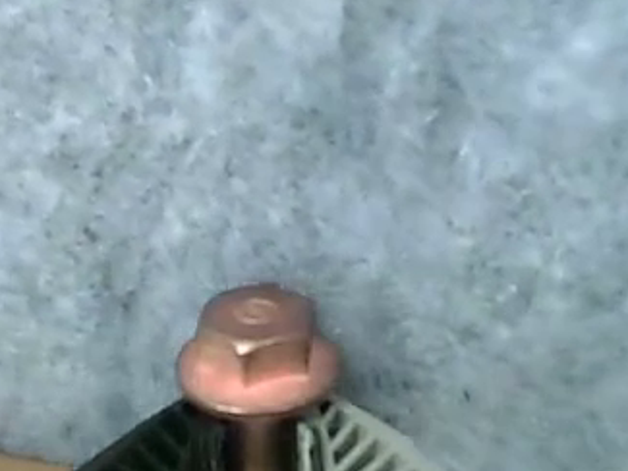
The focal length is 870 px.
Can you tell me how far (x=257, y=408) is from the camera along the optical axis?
104mm

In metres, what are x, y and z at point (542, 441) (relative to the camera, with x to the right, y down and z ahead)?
(0.033, 0.030, 0.126)

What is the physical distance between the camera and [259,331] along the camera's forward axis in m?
0.10

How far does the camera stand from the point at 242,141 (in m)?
0.11

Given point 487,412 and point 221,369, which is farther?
point 487,412

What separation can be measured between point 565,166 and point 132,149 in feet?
0.18

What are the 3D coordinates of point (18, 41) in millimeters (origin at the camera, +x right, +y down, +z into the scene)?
(-35, -23, 103)

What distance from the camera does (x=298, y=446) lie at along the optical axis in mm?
111

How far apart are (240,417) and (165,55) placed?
4.4 cm

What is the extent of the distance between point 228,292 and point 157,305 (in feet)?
0.03

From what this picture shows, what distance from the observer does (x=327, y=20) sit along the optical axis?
4.05 inches

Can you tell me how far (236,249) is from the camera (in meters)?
0.11

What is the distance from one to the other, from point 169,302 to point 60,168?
2.2cm

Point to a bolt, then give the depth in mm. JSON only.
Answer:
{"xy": [257, 367], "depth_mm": 103}

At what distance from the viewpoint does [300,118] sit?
107mm

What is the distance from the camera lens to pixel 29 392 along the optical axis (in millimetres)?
122
